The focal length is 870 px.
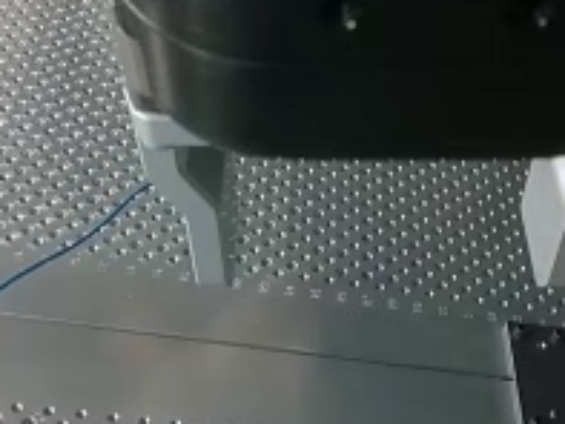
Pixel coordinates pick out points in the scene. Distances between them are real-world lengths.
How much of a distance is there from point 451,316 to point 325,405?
0.134 meters

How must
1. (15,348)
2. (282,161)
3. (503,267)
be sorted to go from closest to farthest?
(15,348) → (503,267) → (282,161)

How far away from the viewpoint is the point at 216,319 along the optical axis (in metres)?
0.628

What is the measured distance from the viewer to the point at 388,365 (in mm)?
622

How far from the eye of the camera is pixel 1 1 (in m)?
0.852

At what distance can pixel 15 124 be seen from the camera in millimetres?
737

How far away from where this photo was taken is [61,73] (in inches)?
31.22

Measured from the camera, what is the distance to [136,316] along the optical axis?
0.619 m

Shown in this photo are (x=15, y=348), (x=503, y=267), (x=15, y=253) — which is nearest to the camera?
(x=15, y=348)

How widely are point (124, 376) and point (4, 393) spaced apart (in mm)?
76

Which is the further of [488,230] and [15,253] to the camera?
[488,230]

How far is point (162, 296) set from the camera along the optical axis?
0.635 m

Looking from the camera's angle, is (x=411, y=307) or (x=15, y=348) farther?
(x=411, y=307)

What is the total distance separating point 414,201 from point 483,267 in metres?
0.085

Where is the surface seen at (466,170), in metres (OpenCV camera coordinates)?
(0.166, -0.038, 0.785)

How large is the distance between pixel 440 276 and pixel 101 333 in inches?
10.47

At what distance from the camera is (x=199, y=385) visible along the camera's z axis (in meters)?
0.588

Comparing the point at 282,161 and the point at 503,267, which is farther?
the point at 282,161

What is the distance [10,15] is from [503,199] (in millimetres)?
489

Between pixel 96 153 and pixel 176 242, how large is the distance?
11.5 cm

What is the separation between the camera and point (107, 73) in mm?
802

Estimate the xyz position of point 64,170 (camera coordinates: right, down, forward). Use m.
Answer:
(-0.174, -0.033, 0.708)

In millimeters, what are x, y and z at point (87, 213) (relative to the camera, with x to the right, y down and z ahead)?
(-150, 1, 680)
